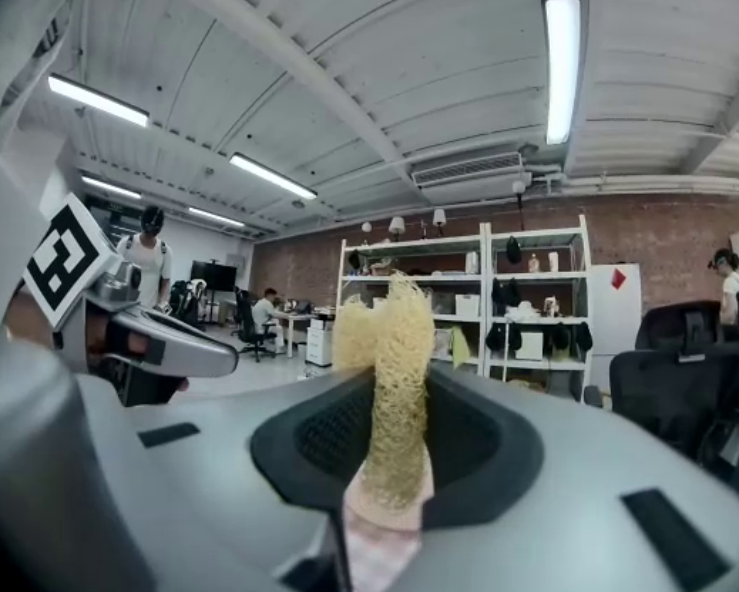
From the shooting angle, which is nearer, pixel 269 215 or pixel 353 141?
pixel 353 141

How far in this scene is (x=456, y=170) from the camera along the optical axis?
1962mm

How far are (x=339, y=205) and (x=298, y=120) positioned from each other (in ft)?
6.67

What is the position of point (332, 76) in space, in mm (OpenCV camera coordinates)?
(-373, -1709, 1178)

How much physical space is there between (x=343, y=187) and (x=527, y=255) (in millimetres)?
2764

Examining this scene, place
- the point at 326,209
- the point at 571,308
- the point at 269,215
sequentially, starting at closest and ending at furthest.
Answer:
the point at 571,308
the point at 326,209
the point at 269,215

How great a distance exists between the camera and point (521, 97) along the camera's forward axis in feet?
3.30

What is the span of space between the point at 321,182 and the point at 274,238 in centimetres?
281.8

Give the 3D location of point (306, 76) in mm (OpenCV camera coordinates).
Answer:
(-526, -1536, 1053)

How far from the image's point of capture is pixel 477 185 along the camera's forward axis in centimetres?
206.5

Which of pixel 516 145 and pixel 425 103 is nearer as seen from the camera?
pixel 425 103

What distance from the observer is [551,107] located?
0.76 metres

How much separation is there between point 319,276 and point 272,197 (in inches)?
68.25

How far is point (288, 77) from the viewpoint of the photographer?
1188 mm

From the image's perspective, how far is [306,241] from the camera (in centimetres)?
454.9

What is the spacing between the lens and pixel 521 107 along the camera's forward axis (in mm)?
1101

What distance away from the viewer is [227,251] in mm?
5227
